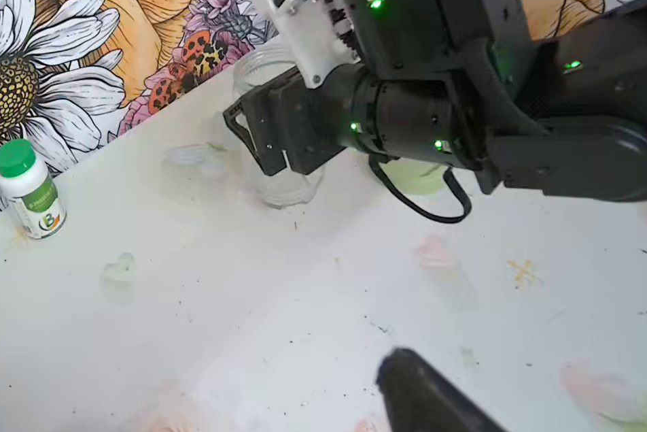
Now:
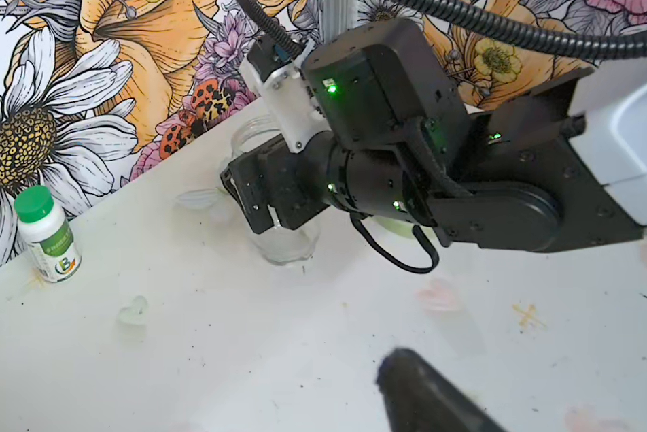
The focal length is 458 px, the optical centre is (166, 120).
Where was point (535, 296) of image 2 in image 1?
[533, 252]
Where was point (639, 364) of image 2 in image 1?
[636, 319]
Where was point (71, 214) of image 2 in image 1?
[55, 170]
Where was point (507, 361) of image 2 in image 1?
[502, 316]
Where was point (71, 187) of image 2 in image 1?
[55, 142]
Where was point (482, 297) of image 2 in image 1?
[478, 253]
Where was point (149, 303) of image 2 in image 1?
[137, 260]
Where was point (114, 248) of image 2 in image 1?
[101, 204]
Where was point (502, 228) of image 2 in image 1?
moved
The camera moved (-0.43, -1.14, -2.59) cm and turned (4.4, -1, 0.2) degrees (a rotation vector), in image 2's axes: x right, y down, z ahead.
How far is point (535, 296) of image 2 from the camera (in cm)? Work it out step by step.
Same point in image 1: (533, 252)
Lens distortion: small, but non-square pixels can throw off triangulation
Depth by eye ≈ 41.1 cm
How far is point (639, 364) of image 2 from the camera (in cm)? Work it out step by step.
Same point in image 1: (636, 319)
Lens distortion: small, but non-square pixels can throw off triangulation
Depth by eye ≈ 35.4 cm
